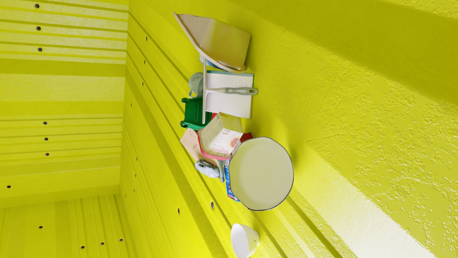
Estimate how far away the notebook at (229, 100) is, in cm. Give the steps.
Edge pixels: (205, 96), (252, 96)
Real size parallel to the image plane: about 16.1 cm
Size in the image = 252 - 205 = 47 px
Focal length: about 330 px
Distance from the camera = focal length * real size / size in the image = 330 * 16.1 / 47 = 113.0 cm
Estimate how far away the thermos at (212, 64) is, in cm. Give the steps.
Edge pixels: (199, 54), (225, 70)
Real size parallel to the image plane: about 11.3 cm
Size in the image = sqrt((225 - 199)^2 + (70 - 54)^2) = 31 px
Distance from the camera = focal length * real size / size in the image = 330 * 11.3 / 31 = 120.3 cm
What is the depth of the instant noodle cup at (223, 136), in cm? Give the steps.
Edge pixels: (220, 112), (220, 160)
Real size parallel to the image plane: about 15.0 cm
Size in the image = 160 - 112 = 48 px
Distance from the camera = focal length * real size / size in the image = 330 * 15.0 / 48 = 103.1 cm
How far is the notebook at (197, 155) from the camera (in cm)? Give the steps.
Edge pixels: (184, 132), (218, 177)
Real size parallel to the image plane: about 23.3 cm
Size in the image = sqrt((218 - 184)^2 + (177 - 132)^2) = 56 px
Distance from the camera = focal length * real size / size in the image = 330 * 23.3 / 56 = 137.3 cm
